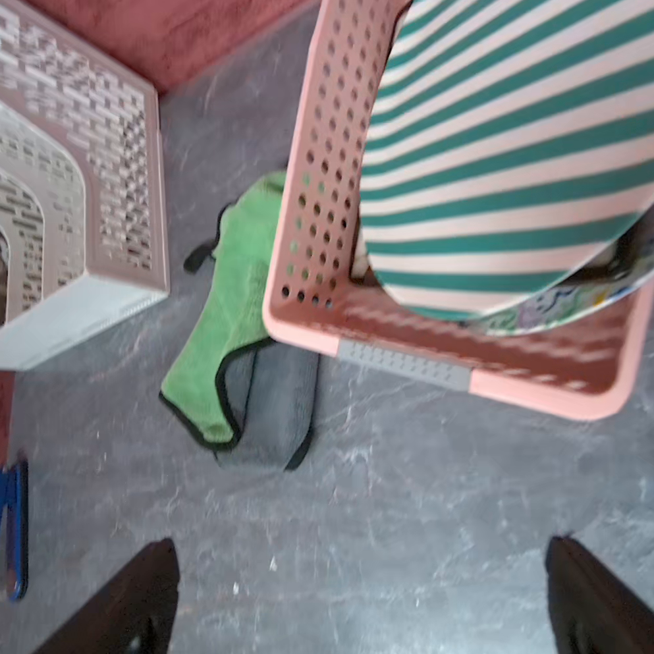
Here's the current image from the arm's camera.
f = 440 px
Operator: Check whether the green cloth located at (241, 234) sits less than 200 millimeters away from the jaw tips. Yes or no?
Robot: no
